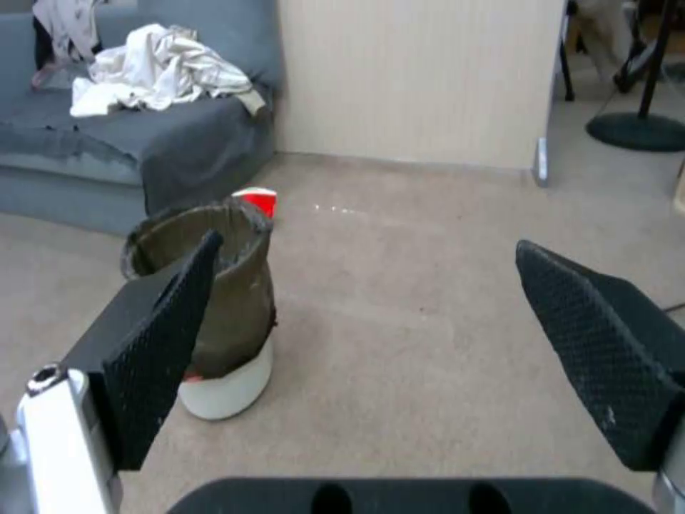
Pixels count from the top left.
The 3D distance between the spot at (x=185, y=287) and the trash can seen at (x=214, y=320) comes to 20.7 in.
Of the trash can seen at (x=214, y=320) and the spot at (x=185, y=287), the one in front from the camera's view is the spot at (x=185, y=287).
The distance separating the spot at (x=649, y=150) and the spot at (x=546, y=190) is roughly 26.7 in.
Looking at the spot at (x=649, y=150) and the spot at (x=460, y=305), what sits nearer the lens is the spot at (x=460, y=305).
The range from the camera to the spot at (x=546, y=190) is 52.2 in.
